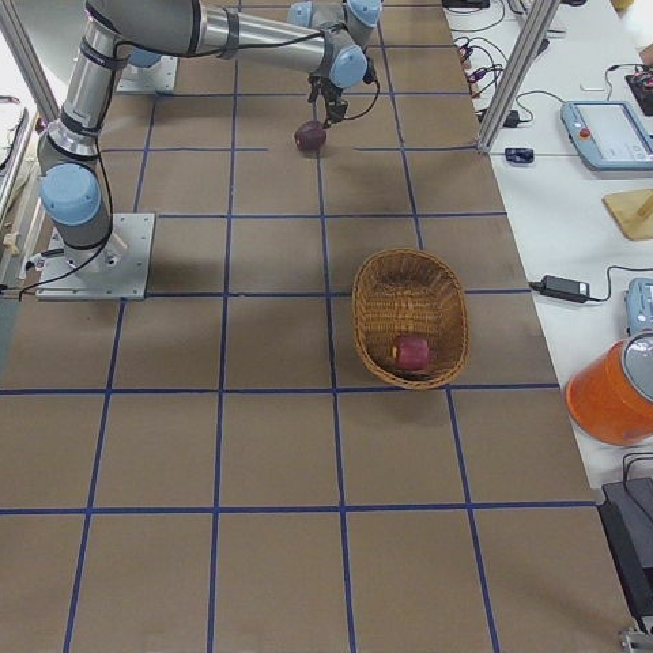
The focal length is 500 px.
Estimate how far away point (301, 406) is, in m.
1.05
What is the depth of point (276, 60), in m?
0.92
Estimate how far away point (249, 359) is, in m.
1.10
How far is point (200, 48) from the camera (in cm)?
84.6
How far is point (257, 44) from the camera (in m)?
0.89
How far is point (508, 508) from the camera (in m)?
0.94
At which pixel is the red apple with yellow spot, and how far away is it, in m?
(410, 354), 1.008 m
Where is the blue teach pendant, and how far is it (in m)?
(608, 135), 1.516 m
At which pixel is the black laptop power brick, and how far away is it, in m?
(572, 290), 1.249 m
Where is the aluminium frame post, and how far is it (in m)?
(538, 26), 1.100 m
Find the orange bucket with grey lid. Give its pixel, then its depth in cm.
(640, 387), 91.7 cm
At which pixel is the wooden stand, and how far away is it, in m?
(640, 214), 1.372 m
